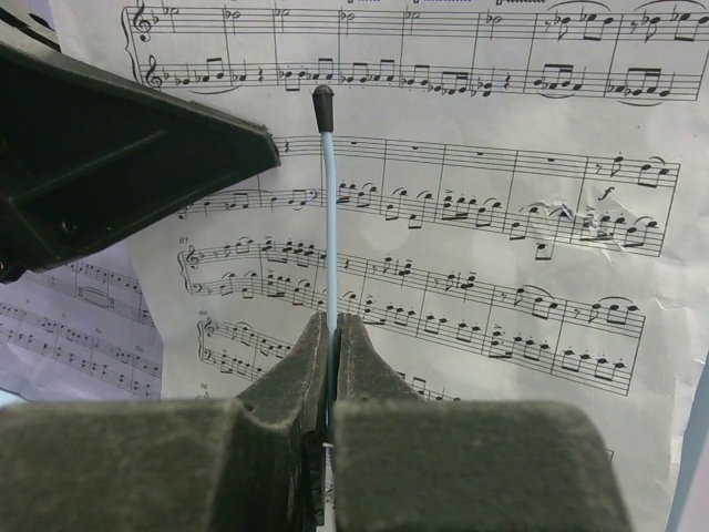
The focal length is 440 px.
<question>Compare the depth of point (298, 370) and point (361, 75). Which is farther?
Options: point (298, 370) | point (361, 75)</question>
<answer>point (361, 75)</answer>
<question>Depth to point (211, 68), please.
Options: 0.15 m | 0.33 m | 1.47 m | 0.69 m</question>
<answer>0.15 m</answer>
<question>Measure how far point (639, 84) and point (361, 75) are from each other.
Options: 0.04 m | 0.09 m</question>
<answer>0.09 m</answer>
